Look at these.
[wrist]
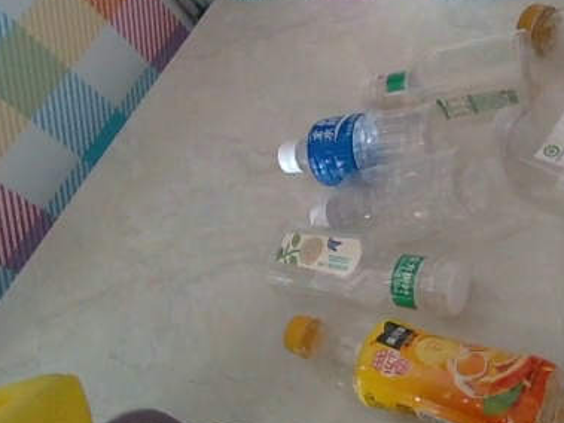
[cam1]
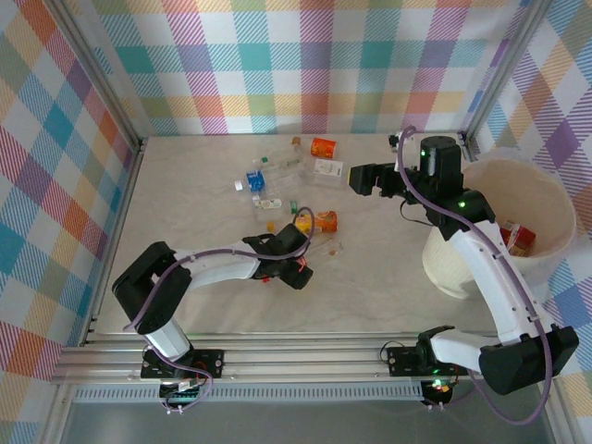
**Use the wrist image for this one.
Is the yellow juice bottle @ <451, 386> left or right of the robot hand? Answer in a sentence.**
Horizontally, the yellow juice bottle @ <451, 386> is offset from the gripper to the right.

